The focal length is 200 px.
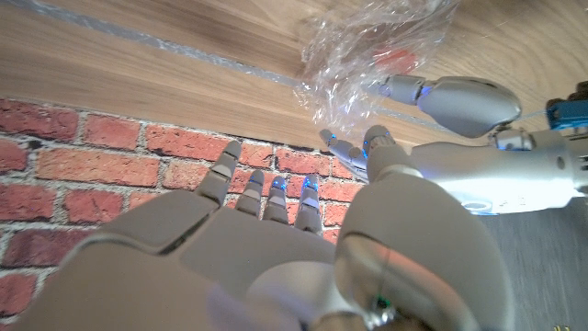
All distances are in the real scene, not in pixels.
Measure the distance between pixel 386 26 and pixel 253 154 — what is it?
1.328 feet

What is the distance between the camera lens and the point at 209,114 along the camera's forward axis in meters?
0.406

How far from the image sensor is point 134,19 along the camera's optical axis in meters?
0.206

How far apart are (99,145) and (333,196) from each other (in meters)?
0.564

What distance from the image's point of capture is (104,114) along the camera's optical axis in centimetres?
40.9

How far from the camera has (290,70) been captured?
27.4 centimetres

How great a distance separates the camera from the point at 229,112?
15.60 inches

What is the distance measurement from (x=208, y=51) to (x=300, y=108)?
172mm

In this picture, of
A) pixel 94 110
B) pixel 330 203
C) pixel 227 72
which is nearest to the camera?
pixel 227 72

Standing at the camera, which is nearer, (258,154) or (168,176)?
(168,176)

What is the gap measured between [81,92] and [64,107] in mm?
98

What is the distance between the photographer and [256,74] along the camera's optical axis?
28.4 centimetres

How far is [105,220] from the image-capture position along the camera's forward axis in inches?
15.49

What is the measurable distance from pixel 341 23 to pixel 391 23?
1.88 inches

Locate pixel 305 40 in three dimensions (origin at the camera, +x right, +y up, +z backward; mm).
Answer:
(9, 135, -226)

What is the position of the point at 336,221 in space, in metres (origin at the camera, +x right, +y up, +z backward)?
(0.122, -0.138, -0.632)

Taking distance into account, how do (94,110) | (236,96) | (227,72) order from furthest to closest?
(94,110) → (236,96) → (227,72)

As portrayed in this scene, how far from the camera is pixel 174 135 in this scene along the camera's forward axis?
45.9cm

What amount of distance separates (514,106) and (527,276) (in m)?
1.829

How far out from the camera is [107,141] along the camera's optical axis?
0.408m

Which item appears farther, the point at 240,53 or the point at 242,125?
the point at 242,125

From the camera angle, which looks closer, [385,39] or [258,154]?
[385,39]

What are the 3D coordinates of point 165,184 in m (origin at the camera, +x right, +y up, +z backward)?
(-0.285, -0.023, -0.442)
